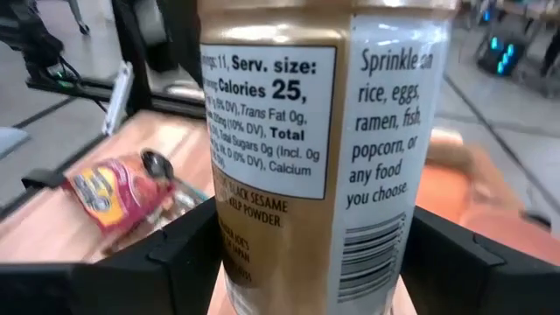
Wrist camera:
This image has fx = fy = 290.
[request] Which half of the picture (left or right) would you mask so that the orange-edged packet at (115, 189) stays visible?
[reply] right
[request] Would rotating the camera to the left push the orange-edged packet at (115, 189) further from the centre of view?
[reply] no
